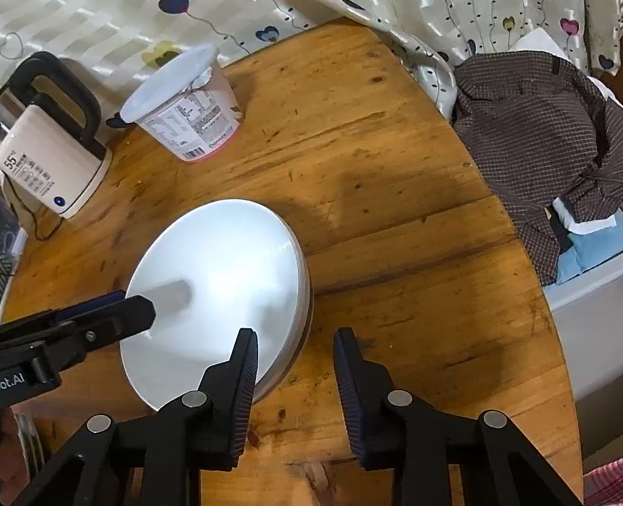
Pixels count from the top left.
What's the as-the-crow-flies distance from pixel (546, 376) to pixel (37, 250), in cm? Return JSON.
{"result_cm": 69.3}

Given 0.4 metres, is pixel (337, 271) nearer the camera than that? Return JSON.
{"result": true}

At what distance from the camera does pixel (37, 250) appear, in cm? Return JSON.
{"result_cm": 42.5}

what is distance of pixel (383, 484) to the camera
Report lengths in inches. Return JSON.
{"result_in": 4.8}

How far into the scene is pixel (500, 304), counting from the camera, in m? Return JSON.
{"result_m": 0.144}

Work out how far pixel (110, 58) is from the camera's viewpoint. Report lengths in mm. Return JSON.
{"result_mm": 359}

